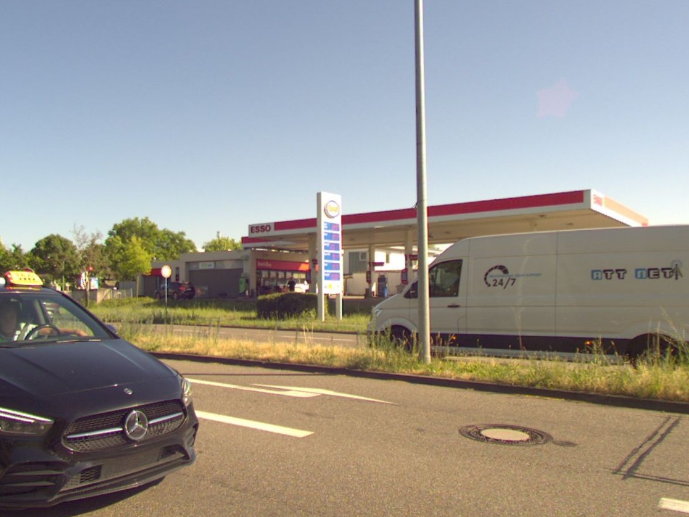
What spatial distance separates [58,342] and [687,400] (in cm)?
694

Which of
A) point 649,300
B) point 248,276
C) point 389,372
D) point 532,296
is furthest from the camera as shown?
point 248,276

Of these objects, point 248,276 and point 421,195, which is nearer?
point 421,195

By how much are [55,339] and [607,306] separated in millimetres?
8704

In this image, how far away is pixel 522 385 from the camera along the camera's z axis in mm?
8619

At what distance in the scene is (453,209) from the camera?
3687 cm

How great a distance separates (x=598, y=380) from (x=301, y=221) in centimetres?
3513

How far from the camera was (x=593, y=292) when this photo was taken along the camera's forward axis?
10929 millimetres

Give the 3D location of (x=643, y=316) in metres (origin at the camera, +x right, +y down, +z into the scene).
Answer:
(4.66, 0.89, 10.50)

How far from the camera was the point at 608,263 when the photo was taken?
10.9 meters

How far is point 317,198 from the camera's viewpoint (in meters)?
31.5

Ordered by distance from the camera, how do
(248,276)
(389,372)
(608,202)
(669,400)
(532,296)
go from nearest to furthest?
1. (669,400)
2. (389,372)
3. (532,296)
4. (608,202)
5. (248,276)

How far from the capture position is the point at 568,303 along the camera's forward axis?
11.1 m

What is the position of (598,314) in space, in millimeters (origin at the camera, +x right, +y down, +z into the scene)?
(4103, 907, 10836)

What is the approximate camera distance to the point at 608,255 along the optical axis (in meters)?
10.9

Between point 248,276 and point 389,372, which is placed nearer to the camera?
point 389,372

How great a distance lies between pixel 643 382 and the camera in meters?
8.09

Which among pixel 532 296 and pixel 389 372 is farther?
pixel 532 296

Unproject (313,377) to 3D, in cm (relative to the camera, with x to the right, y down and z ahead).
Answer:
(-50, 184, 976)

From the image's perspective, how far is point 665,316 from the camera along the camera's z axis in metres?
10.3

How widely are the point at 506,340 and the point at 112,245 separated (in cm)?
7075

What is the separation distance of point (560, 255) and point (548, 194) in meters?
23.9

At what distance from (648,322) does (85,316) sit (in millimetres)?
8722
